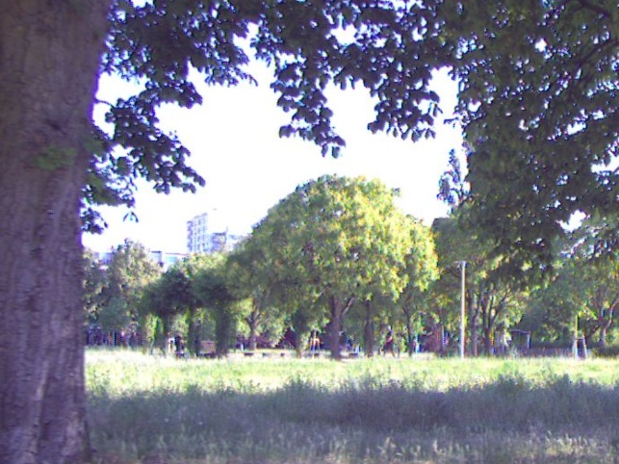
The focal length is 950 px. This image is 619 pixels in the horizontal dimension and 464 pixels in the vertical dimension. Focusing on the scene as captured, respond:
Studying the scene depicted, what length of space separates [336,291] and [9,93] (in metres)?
36.8

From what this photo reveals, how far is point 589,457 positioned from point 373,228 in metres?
34.3

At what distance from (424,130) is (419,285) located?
1597 inches

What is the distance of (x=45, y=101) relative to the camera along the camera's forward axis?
737cm

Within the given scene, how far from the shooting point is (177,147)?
10475 millimetres

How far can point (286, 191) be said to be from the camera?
136ft

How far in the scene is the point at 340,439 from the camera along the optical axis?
9344 mm

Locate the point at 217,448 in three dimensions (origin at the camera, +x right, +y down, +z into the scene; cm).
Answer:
(-85, 193, 877)

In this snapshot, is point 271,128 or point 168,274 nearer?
point 271,128

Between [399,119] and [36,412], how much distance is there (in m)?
4.82

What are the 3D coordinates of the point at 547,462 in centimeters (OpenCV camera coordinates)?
(225, 209, 864)

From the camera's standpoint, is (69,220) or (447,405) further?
(447,405)

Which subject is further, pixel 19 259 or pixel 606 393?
pixel 606 393

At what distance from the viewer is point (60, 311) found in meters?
7.46

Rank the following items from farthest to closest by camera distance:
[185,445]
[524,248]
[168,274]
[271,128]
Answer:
[168,274]
[524,248]
[271,128]
[185,445]

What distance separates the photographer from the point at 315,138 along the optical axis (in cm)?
1031

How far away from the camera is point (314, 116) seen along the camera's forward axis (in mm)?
10187

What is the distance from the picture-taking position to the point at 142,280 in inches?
2097

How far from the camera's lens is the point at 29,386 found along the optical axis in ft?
23.9

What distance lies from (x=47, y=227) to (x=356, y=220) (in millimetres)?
32524

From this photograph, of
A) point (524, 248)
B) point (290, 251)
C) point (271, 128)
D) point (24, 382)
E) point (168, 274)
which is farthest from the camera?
point (168, 274)

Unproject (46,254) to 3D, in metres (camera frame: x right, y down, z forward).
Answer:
(-1.94, 0.18, 7.31)

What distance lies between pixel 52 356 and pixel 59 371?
0.38 feet
